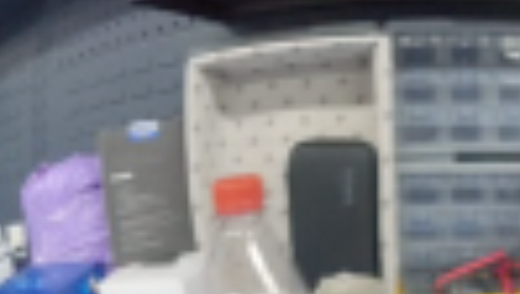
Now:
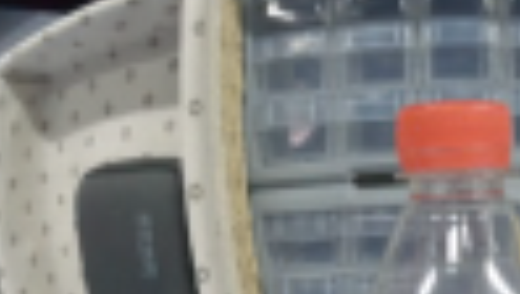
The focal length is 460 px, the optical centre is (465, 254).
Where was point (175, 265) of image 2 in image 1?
[366, 198]
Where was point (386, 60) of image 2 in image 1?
[473, 90]
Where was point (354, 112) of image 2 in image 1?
[454, 119]
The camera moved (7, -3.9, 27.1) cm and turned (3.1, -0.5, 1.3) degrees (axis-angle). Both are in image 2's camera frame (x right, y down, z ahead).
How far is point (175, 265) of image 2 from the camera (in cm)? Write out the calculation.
Same point in image 1: (366, 198)
Lens distortion: too large to triangulate
Estimated depth: about 24.0 cm
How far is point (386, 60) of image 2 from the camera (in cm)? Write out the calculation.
Same point in image 1: (473, 90)
Lens distortion: too large to triangulate
Estimated depth: about 31.3 cm
